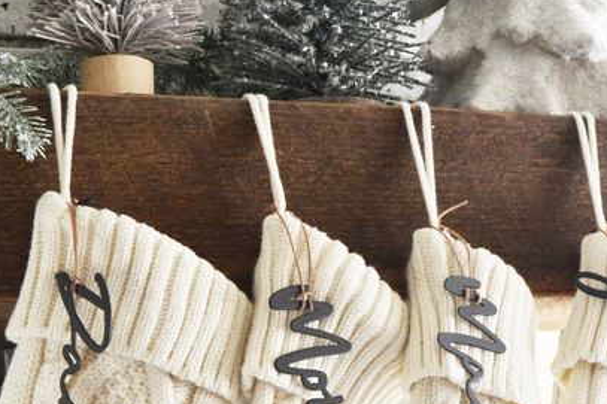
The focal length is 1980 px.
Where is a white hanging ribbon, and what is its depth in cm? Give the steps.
Location: (267, 148)
Edge pixels: (257, 96), (282, 213)
Size in the image = √((282 − 257)² + (213 − 96)²) = 120 px
Actual size ≈ 6.7 cm
Distance from the camera = focal length × actual size / size in the image = 1980 × 6.7 / 120 = 110.5 cm
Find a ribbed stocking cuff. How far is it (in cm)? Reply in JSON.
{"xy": [345, 321], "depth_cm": 110.2}
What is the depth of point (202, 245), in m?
1.10
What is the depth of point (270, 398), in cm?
108.2
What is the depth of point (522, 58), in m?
1.23
